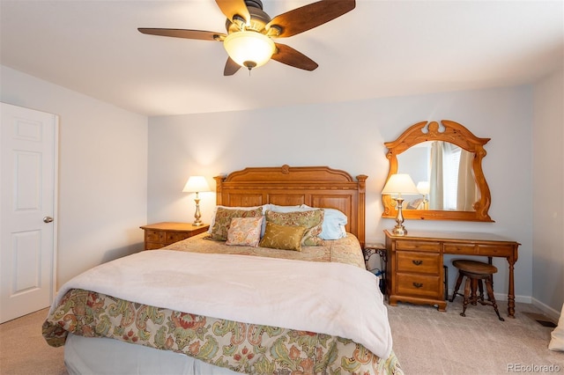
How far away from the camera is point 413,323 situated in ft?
7.72

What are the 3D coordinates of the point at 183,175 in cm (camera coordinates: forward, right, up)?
(395, -159, 19)

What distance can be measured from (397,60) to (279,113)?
1.71m

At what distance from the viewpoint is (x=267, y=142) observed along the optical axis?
11.8ft

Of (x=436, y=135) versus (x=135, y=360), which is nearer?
(x=135, y=360)

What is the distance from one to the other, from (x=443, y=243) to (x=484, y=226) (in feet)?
2.67

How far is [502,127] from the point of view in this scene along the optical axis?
2883 millimetres

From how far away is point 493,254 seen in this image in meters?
2.49

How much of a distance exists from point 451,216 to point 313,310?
262 centimetres

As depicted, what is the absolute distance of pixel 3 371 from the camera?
1699mm

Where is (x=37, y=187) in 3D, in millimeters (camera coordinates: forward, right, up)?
(2600, -2604, -5)

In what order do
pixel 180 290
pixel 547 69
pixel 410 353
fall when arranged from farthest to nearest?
pixel 547 69
pixel 410 353
pixel 180 290

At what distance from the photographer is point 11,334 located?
2.15 meters

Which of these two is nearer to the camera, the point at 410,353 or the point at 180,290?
the point at 180,290

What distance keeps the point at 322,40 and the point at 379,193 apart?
2014 millimetres

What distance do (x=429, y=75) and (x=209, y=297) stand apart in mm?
2903

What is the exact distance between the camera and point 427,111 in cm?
307

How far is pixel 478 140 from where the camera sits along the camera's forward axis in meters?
2.89

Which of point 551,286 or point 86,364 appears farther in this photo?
point 551,286

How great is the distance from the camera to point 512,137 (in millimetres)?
2863

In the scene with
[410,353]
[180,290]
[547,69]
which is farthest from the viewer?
[547,69]

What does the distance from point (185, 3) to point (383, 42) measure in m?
1.50

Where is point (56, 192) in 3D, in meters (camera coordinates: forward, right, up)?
(2.75, -2.54, -0.05)
